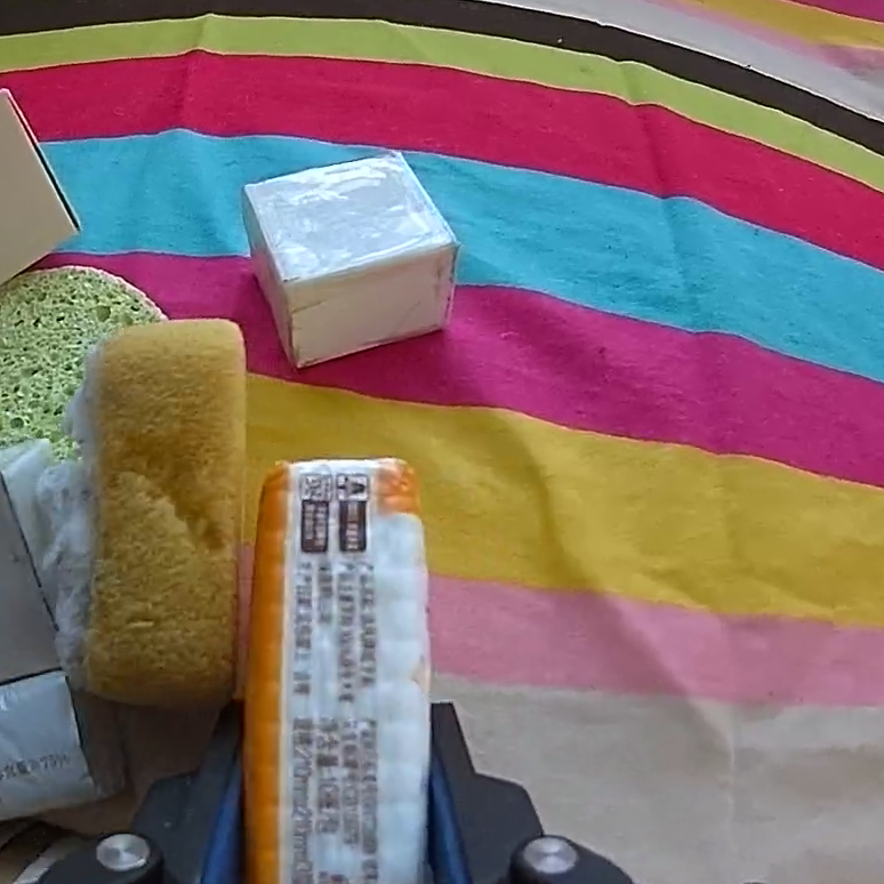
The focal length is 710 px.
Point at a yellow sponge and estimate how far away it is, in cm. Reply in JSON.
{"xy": [171, 511], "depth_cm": 10.5}
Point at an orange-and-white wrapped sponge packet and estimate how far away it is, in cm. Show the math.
Location: (343, 670)
Endpoints: (243, 704), (430, 704)
Size in the image = 430 - 243 = 187 px
Physical size ~ 2.6 cm
Depth = focal length * physical size / size in the image = 710 * 2.6 / 187 = 9.9 cm
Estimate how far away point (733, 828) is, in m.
0.133
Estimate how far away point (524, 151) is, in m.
0.217
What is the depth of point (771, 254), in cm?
20.1
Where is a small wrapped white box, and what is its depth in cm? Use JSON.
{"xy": [348, 259], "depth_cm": 15.1}
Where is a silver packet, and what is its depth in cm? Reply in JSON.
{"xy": [0, 753], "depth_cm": 11.6}
